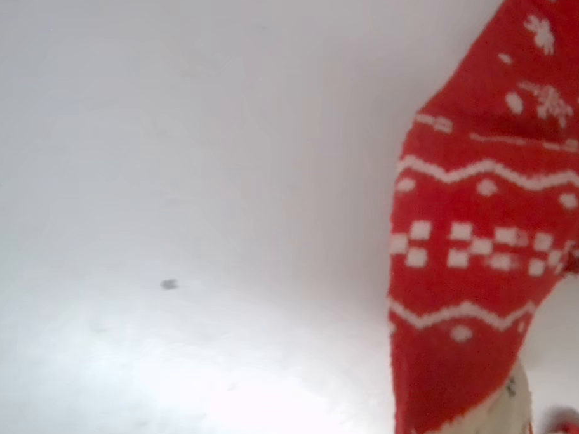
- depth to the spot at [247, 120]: 5.9 inches
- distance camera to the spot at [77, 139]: 6.2 inches
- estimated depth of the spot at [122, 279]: 6.2 inches
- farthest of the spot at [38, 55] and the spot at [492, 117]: the spot at [38, 55]
